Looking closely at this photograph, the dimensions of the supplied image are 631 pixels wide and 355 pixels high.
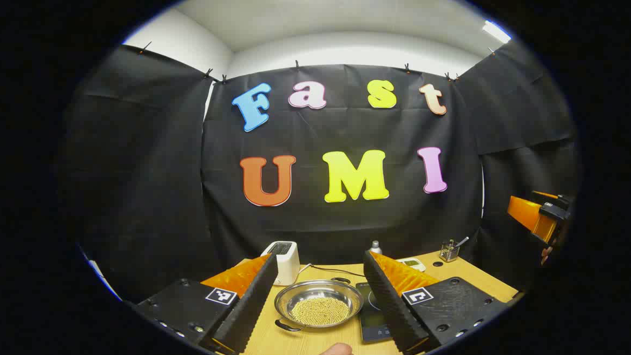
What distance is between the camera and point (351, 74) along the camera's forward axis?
96.7cm

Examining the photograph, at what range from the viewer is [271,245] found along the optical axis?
68.1 cm

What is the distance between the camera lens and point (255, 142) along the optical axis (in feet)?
3.073

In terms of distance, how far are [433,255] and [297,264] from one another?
0.652 m

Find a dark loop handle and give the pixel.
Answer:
(285,326)

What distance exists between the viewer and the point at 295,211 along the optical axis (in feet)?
2.871

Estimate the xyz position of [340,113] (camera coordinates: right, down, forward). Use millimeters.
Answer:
(140, -426, 940)

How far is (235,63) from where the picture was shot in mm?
1478

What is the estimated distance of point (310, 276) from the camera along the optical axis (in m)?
0.626

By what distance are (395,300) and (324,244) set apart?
0.849 metres

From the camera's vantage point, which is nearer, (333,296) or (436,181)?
(333,296)

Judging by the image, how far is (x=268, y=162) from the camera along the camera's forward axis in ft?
3.027

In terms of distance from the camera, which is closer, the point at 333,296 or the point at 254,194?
the point at 333,296

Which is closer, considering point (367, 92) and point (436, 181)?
point (436, 181)

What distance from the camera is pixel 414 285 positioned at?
0.229 feet

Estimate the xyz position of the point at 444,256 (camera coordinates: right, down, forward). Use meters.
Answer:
(0.586, 0.412, 0.552)

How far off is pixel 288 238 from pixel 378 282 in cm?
83.3

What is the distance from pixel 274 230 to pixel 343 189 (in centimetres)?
44.4
